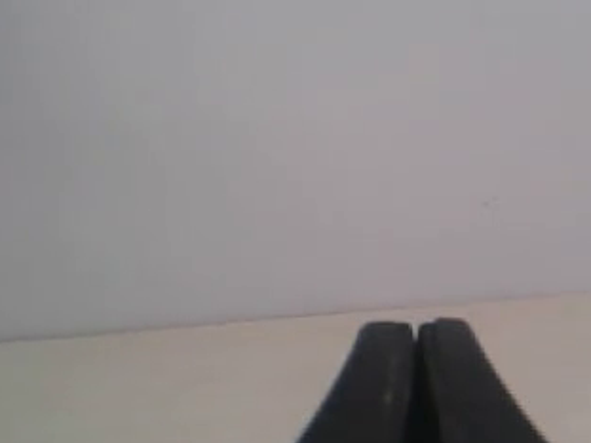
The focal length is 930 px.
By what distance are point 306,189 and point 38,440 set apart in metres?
0.216

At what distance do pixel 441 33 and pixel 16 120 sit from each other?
271 mm

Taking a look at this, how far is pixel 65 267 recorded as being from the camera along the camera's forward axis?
0.660 meters

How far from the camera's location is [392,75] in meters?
0.581

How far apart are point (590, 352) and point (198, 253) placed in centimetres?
26.8

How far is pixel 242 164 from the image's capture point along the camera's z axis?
2.023 ft

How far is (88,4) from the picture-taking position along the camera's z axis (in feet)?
1.867

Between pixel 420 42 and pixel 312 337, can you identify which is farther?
pixel 312 337

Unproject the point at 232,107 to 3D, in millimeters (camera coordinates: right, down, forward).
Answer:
(-40, -72, 597)

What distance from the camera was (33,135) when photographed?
61.3 centimetres

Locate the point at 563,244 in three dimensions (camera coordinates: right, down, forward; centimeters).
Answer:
(18.5, 1.7, 63.8)

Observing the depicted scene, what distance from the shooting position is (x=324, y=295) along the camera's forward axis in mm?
665

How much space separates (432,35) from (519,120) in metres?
0.083

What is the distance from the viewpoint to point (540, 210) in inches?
24.59

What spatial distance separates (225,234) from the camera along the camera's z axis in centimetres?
64.3

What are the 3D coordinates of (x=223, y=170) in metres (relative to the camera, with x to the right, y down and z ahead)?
(-0.047, -0.034, 0.620)

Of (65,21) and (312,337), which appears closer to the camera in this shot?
(65,21)

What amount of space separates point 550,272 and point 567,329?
0.136ft

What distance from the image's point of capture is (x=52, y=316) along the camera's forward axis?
26.79 inches

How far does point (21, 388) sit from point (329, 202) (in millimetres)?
229
